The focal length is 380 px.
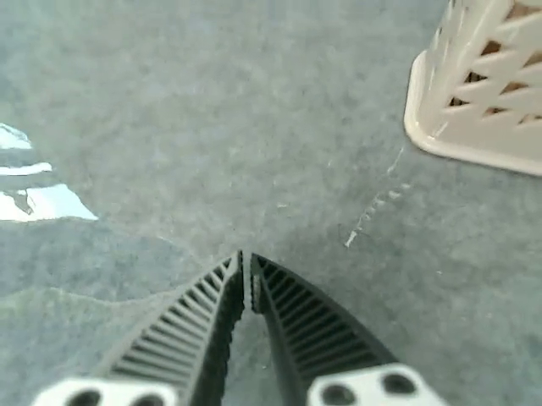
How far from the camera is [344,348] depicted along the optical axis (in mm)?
84

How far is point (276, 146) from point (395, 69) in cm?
8.6

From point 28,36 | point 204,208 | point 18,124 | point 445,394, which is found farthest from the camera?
point 28,36

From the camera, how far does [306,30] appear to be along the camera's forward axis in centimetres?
23.5

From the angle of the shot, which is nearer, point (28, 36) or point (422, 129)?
point (422, 129)

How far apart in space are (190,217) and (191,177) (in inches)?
0.87

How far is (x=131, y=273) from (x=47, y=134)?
0.307ft

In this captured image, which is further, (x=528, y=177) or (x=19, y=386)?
(x=528, y=177)

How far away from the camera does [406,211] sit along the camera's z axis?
7.27 inches

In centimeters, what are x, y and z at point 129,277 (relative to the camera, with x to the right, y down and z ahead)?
(-6.3, 3.4, 17.3)

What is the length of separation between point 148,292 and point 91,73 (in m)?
0.135

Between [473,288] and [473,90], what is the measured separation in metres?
0.086

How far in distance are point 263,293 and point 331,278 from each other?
72 millimetres

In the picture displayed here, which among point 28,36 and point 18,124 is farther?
point 28,36

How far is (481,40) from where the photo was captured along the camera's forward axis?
0.146m

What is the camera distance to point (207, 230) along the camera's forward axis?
0.596 ft

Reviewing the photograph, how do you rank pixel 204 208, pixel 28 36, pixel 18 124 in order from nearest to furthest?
pixel 204 208
pixel 18 124
pixel 28 36

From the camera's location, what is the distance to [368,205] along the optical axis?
0.611 ft

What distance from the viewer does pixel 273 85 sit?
0.217m

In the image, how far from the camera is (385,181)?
0.629 ft

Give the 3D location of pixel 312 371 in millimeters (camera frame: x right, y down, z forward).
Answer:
(9, 34, 78)

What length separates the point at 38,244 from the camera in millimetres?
180

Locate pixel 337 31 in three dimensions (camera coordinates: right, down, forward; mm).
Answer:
(41, -104, 234)
